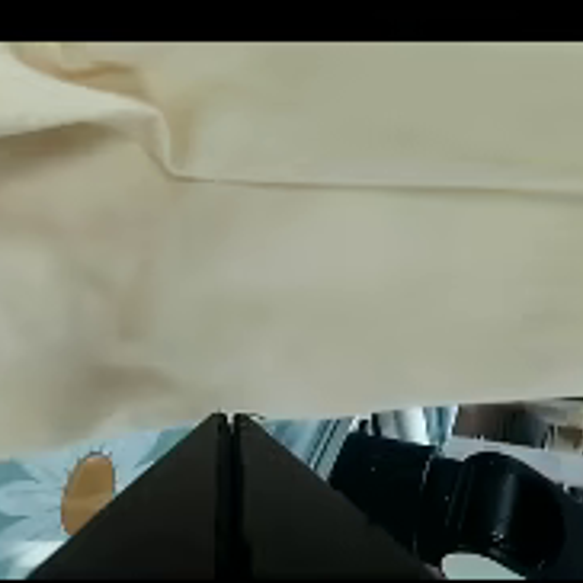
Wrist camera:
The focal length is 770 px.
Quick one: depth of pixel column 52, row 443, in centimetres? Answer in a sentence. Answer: Along the camera's viewing axis, pixel column 52, row 443 is 30.1cm out.
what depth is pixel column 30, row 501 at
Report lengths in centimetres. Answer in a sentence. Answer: Pixel column 30, row 501 appears at a camera distance of 29.5cm.
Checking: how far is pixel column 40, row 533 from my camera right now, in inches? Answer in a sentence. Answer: Seen from the camera, pixel column 40, row 533 lies at a depth of 11.9in.
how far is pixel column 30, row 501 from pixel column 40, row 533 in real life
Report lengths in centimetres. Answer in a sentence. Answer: The vector from pixel column 40, row 533 to pixel column 30, row 501 has a length of 1.6cm.
